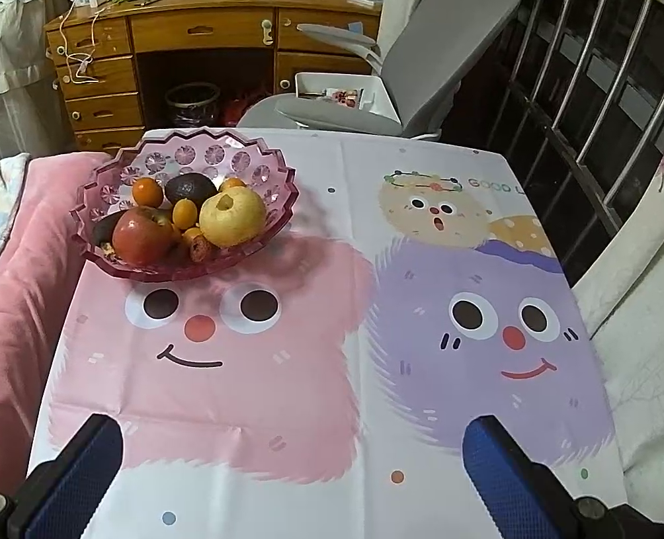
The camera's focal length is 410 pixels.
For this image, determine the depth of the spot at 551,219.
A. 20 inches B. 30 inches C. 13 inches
B
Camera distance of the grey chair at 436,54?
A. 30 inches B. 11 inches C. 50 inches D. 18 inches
A
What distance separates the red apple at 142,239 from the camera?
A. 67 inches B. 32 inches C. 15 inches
C
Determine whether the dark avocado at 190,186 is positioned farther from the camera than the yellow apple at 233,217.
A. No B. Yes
B
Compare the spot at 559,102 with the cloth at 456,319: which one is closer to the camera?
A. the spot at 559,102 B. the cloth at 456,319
B
